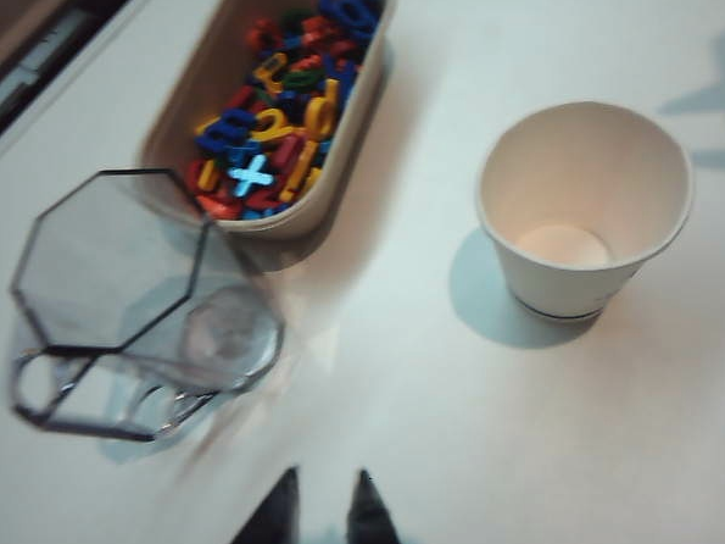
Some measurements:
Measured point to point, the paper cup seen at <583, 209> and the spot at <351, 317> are 127 mm apart.
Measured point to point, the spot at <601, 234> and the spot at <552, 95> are 96 mm apart.
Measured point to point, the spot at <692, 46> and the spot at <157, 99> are 336 mm apart.
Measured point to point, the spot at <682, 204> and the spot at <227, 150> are 231 mm apart.
